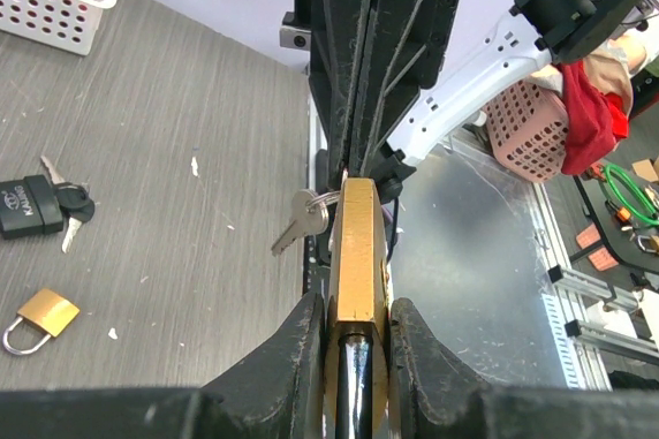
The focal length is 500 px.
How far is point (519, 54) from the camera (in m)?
0.515
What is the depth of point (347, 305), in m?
0.114
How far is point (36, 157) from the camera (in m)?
0.498
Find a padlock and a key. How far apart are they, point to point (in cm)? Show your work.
Padlock: pixel (48, 311), depth ≈ 42.0 cm
Key: pixel (310, 213), depth ≈ 21.5 cm
Difference in the image plane ≈ 25.2 cm
Depth difference = 42.0 − 21.5 = 20.5 cm
Straight-line distance = √(difference in the image plane² + depth difference²) = √(25.2² + 20.5²) = 32.5 cm
